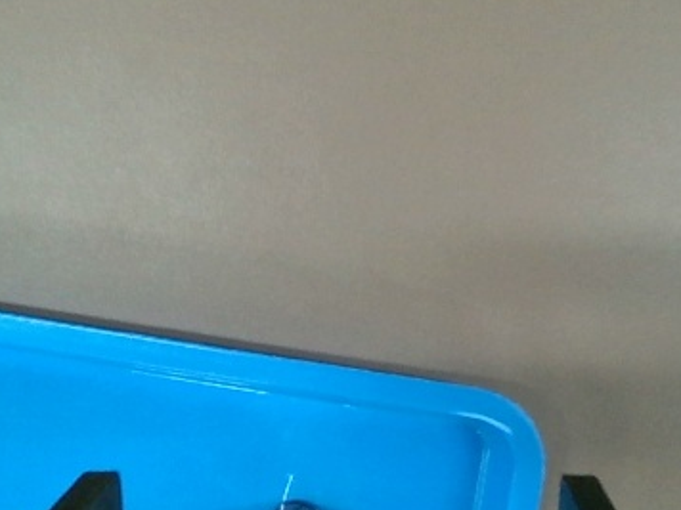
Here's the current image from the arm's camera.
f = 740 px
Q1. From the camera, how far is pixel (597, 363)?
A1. ~14.7 inches

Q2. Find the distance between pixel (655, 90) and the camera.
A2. ~14.4 inches

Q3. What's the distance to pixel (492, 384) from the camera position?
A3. ~14.8 inches

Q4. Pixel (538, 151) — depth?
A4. ~14.5 inches

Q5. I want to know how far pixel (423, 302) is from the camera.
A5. ~14.8 inches

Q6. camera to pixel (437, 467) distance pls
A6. ~14.9 inches

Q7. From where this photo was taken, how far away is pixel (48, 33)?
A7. ~14.8 inches

